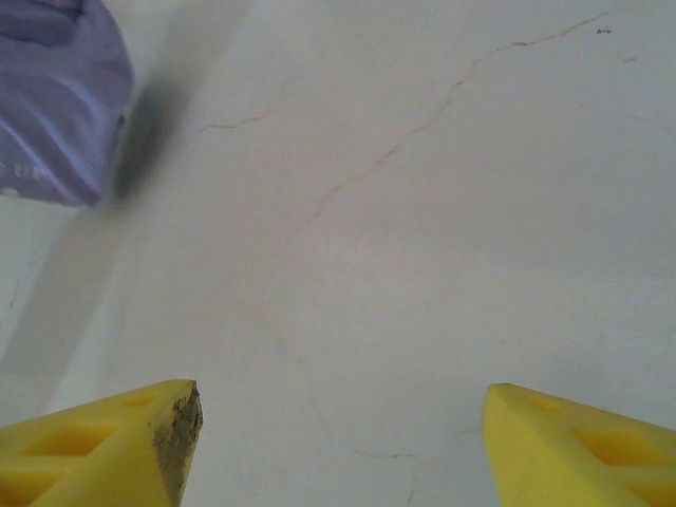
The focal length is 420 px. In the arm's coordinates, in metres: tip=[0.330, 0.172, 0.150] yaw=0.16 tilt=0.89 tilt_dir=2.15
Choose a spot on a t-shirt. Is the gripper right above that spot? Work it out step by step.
T-shirt: pixel (52, 106)
Where the gripper would land: (462, 397)
Error right in the picture ~ -0.257 m
Error up in the picture ~ 0.198 m
Picture right, in the arm's axes = (cos(yaw), sin(yaw)) = (cos(0.16), sin(0.16)) = (0.987, 0.159)
Picture up, in the arm's axes = (-sin(yaw), cos(yaw)) = (-0.159, 0.987)
Move = error right * picture right + error up * picture up = -0.257 * (0.987, 0.159) + 0.198 * (-0.159, 0.987) = (-0.285, 0.155) m
Target = tip + move = (0.330, 0.172) + (-0.285, 0.155) = (0.045, 0.327) m
Distance to move = sqrt((-0.285)**2 + 0.155**2) = 0.324 m
Lined up (within 0.02 m)? 0.324 >= 0.02, so no
